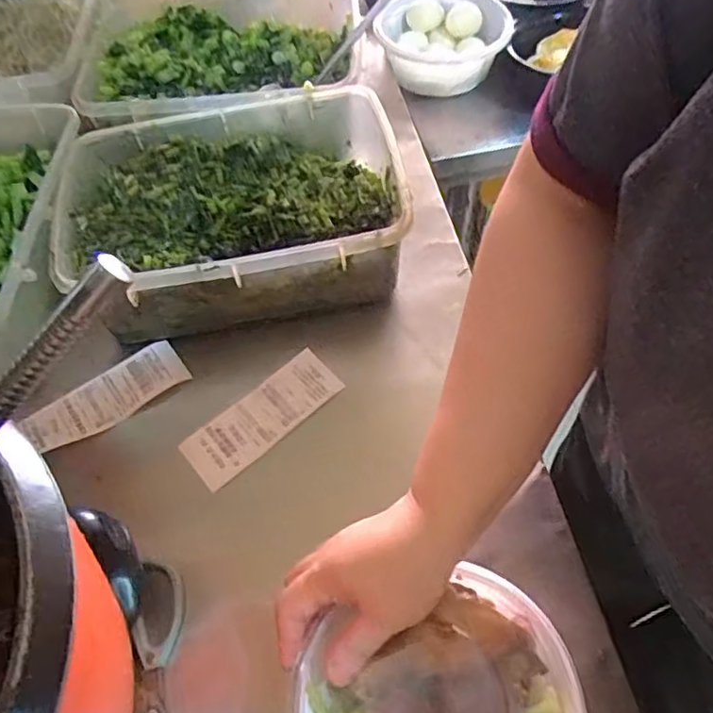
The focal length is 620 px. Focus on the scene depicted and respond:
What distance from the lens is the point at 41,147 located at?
69.0 centimetres

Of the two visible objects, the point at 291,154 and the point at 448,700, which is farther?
the point at 291,154

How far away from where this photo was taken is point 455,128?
29.61 inches

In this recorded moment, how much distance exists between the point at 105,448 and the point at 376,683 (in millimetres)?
302

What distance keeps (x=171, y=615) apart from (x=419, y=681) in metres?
0.185

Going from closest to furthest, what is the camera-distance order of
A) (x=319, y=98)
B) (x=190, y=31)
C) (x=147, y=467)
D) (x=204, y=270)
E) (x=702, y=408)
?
(x=702, y=408), (x=204, y=270), (x=147, y=467), (x=319, y=98), (x=190, y=31)

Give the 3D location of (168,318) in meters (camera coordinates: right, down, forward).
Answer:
(-0.166, -0.034, 0.546)

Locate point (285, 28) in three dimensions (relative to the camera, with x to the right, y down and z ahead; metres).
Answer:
(-0.083, -0.379, 0.716)

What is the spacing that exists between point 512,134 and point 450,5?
217mm

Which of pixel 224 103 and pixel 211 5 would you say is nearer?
pixel 224 103

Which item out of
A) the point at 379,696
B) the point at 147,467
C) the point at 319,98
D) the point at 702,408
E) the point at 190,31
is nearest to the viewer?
the point at 702,408

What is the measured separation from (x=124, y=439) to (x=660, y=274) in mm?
445

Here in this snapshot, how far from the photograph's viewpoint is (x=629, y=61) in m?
0.248

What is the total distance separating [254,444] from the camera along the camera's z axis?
51.6 centimetres

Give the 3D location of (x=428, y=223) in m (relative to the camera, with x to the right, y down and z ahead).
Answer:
(0.072, -0.133, 0.627)

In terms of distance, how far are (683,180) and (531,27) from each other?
0.646 metres

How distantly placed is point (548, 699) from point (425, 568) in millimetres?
112

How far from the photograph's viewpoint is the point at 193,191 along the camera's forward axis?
58.1 centimetres

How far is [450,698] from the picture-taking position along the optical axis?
0.366m

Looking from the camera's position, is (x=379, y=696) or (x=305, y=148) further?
(x=305, y=148)

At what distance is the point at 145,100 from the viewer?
63.6 cm

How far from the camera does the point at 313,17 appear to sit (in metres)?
0.724

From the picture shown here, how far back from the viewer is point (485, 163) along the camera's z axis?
760 millimetres
